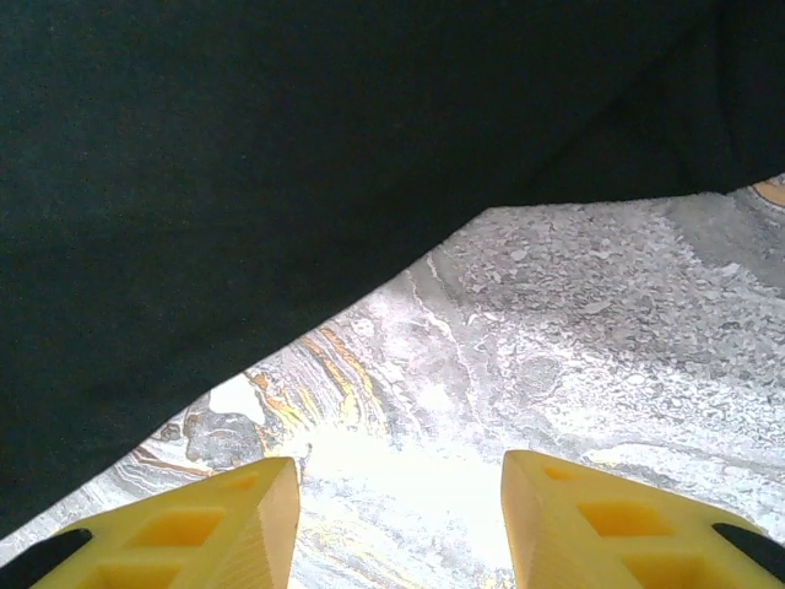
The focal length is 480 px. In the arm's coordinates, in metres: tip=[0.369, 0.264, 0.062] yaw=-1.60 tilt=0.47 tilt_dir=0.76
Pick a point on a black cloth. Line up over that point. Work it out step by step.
Black cloth: at (222, 168)
Spot straight below the gripper: (450, 403)
Error right in the picture ~ -0.066 m
Error up in the picture ~ 0.067 m
Picture right, in the arm's axes = (cos(yaw), sin(yaw)) = (cos(-1.60), sin(-1.60)) = (-0.029, -1.000)
Picture up, in the arm's axes = (-sin(yaw), cos(yaw)) = (1.000, -0.029)
Move = error right * picture right + error up * picture up = -0.066 * (-0.029, -1.000) + 0.067 * (1.000, -0.029) = (0.069, 0.064) m
Target = tip + move = (0.369, 0.264) + (0.069, 0.064) = (0.438, 0.328) m
Distance to move = sqrt(0.069**2 + 0.064**2) = 0.094 m
Lined up before moving (within 0.02 m)? 0.094 >= 0.02, so no
